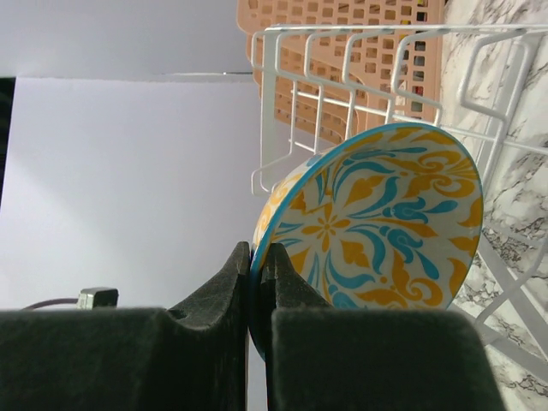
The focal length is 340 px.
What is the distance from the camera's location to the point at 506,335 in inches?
9.85

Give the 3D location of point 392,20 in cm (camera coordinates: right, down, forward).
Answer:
(15.5, -24.6, 44.1)

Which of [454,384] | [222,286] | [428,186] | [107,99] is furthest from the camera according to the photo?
[107,99]

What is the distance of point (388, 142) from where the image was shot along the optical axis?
15.4 cm

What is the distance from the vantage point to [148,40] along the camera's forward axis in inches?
26.01

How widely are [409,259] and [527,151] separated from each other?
142 mm

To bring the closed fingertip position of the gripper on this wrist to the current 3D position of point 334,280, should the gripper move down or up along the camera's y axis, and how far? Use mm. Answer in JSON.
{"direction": "down", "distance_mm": 22}

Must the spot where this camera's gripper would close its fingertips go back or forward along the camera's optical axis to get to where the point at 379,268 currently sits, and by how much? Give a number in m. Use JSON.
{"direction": "forward", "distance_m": 0.039}

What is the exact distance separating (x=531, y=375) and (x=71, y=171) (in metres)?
0.916

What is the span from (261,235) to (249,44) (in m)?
0.500

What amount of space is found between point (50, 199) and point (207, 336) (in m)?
0.941

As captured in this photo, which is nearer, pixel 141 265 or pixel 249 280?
pixel 249 280

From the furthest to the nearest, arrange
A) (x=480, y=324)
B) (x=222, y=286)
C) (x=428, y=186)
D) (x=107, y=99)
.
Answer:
(x=107, y=99) > (x=480, y=324) > (x=428, y=186) > (x=222, y=286)

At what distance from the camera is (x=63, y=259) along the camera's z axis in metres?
0.795

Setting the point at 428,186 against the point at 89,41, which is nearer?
the point at 428,186

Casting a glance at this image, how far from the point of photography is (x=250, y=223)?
76.0 centimetres

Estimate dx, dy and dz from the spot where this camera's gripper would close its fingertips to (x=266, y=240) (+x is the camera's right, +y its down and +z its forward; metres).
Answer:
(0.004, -0.007, -0.030)

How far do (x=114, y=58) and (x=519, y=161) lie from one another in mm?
779

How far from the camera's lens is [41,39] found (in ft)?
2.202

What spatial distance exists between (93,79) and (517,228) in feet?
3.036

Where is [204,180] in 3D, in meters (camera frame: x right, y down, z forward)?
(-0.165, -0.062, 0.779)

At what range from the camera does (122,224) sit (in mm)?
789

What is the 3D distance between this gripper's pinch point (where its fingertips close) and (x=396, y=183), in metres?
0.082

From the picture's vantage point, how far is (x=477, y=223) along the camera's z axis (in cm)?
17.2

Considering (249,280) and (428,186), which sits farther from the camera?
(428,186)

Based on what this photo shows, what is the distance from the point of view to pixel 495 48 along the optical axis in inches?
11.80

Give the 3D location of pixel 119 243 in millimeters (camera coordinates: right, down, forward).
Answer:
(-365, 86, 785)
